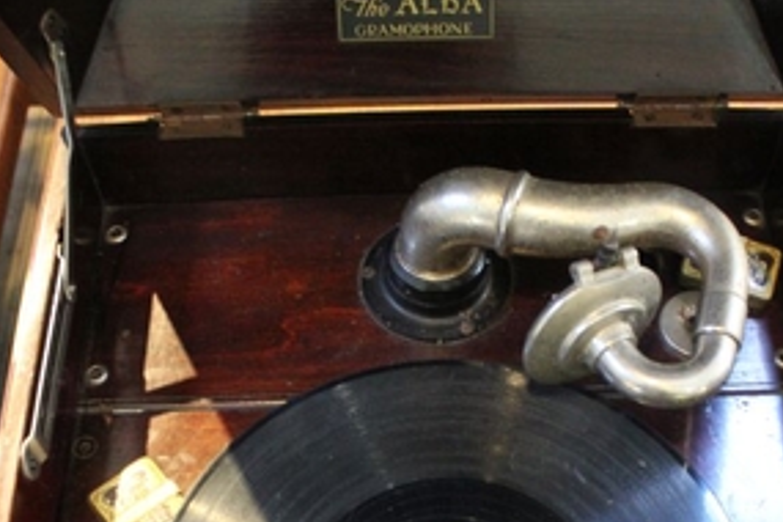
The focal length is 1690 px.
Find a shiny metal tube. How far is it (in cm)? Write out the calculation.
Position in the image: (581, 234)
Endpoints: (413, 196), (745, 317)
Size in pixels = √((745 - 413)² + (317 - 196)²) = 353 px
True size ≈ 15.3 cm
Distance = focal length · true size / size in pixels = 1690 · 15.3 / 353 = 73.2 cm
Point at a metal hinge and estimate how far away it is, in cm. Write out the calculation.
Position in the image: (677, 111)
Endpoints: (630, 114), (726, 105)
Size in pixels = √((726 - 630)² + (114 - 105)²) = 96 px
True size ≈ 4.5 cm
Distance = focal length · true size / size in pixels = 1690 · 4.5 / 96 = 79.2 cm
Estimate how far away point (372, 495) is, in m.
0.732
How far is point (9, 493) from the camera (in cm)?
68.9
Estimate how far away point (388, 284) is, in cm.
79.3
